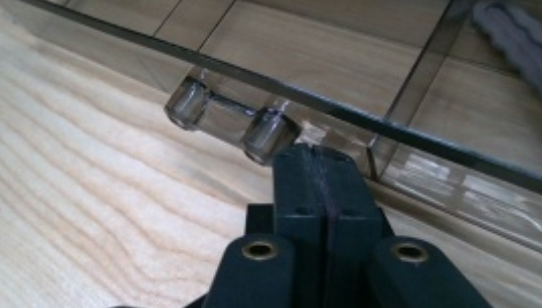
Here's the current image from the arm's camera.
The additional distance from the camera to the surface at x=264, y=23, beyond the latch near x=236, y=121, is 4 cm.
The z-distance from the camera to the surface at x=220, y=29 is 15 cm.
The real-world distance between the latch near x=236, y=121 and the surface at x=93, y=121 is approximately 7 cm.
